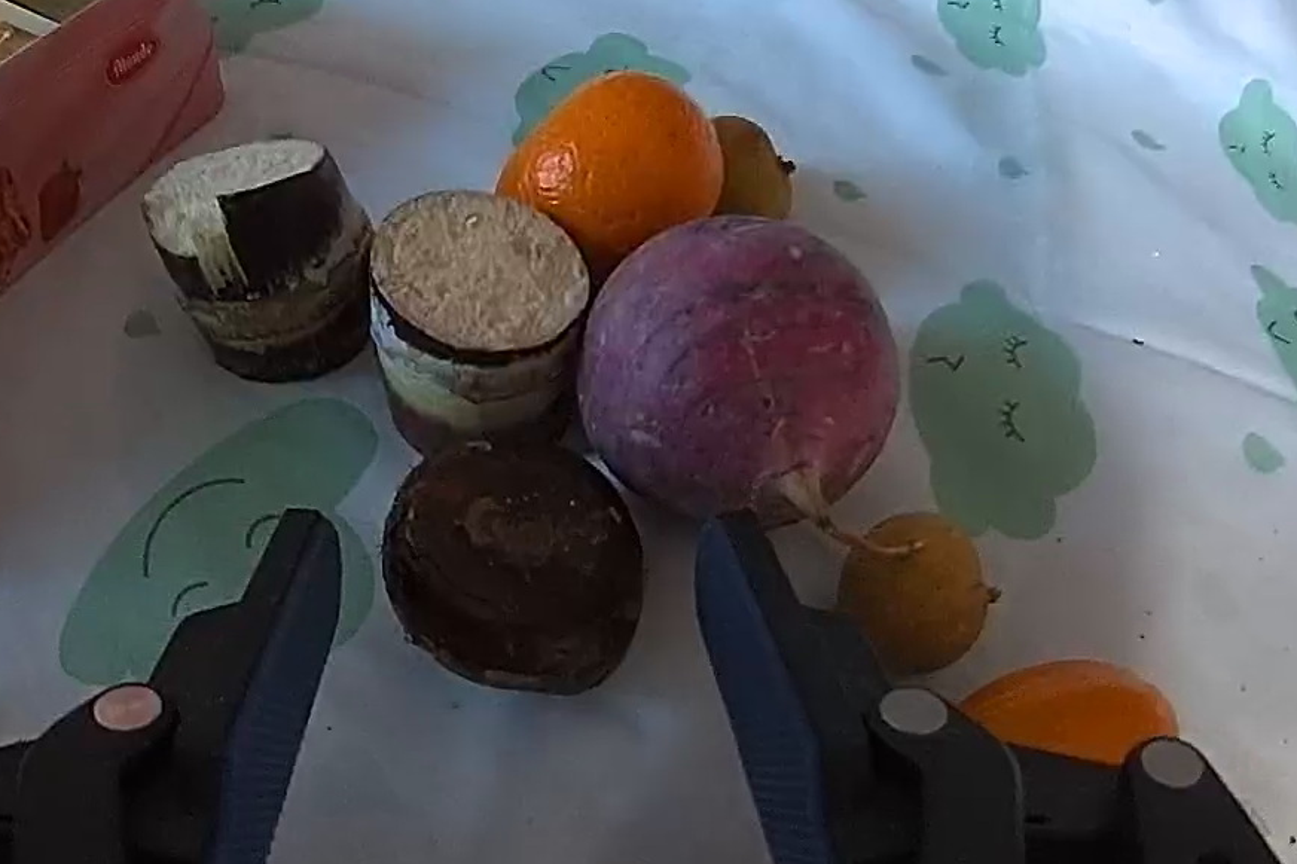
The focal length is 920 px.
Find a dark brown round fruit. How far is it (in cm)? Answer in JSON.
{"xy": [513, 550], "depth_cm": 12.3}
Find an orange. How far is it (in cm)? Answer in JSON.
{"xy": [1092, 713], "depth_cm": 9.4}
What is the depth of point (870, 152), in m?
0.228
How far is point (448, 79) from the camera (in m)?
0.246
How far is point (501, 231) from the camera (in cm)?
15.4
